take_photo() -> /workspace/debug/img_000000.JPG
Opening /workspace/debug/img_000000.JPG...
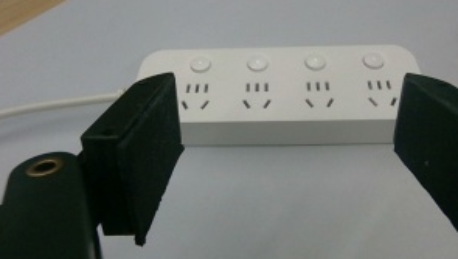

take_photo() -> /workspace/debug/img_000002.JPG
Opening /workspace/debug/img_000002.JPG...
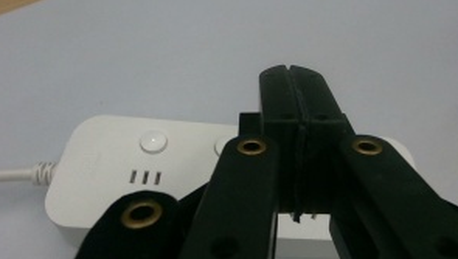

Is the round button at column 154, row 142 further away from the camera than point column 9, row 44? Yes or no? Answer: No
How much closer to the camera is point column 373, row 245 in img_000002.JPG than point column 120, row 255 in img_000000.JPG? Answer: 15.5 centimeters
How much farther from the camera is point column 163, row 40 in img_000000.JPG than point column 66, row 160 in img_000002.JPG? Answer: 13.0 centimeters
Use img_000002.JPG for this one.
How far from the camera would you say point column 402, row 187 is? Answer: Around 6.2 centimeters
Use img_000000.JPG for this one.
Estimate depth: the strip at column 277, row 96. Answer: Around 23.0 centimeters
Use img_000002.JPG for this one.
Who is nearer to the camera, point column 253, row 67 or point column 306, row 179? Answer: Point column 306, row 179
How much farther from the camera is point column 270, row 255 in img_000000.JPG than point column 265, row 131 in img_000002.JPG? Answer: 12.4 centimeters
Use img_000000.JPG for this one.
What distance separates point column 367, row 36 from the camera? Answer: Around 29.0 centimeters
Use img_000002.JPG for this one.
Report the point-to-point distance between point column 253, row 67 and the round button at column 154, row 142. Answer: Around 12.4 centimeters
